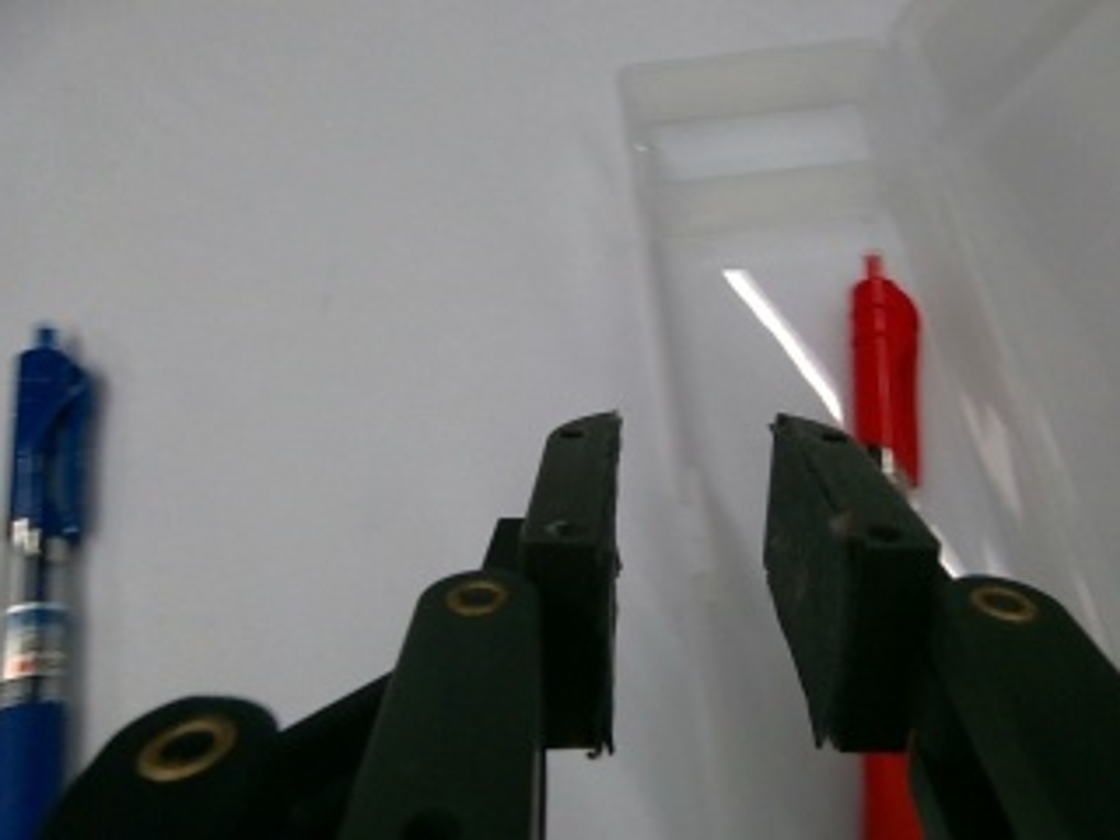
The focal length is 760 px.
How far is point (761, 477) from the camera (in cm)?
17.2
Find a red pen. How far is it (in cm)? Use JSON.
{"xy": [883, 316], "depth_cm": 17.6}
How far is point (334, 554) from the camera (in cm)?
17.0
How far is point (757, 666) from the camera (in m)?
0.155
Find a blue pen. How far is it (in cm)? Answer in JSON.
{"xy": [43, 523], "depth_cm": 16.8}
